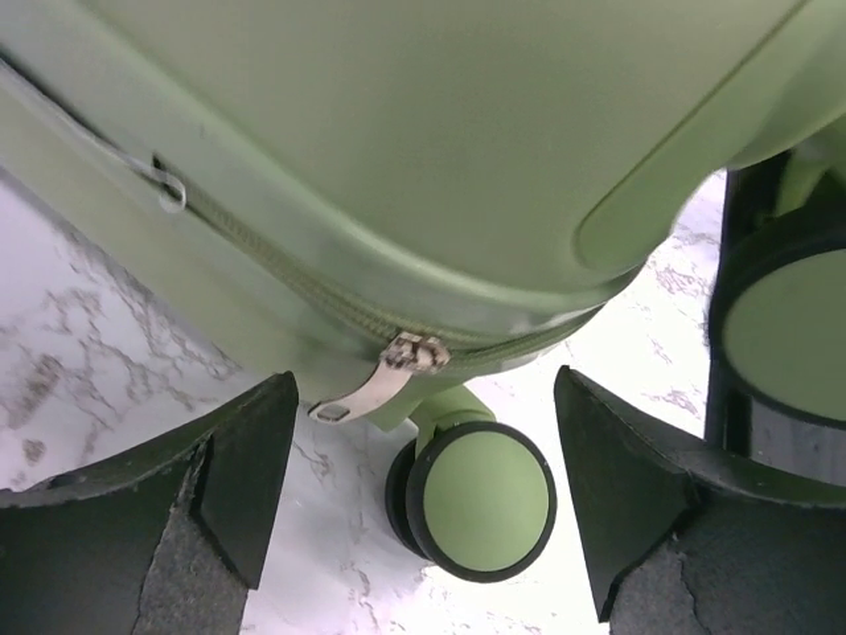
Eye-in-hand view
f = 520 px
If fog creeps into the image from the bottom edge, which of the green-faced caster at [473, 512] or the caster wheel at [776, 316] is swallowed first?
Answer: the green-faced caster
If the next step is backing off from the caster wheel, which way, left or right in the camera image, should the gripper head?
Answer: left
Which way would a fan aimed from the green-faced caster at the caster wheel push the air, right or left as seen by the camera?
Answer: right
Which is safer from a crop that removes the bottom part of the photo, the caster wheel or the green-faced caster?
Answer: the caster wheel
Suppose one were moved onto the camera's line of sight to the other, both keeping their distances. Which of the green-faced caster or the caster wheel would be blocked?
Answer: the green-faced caster
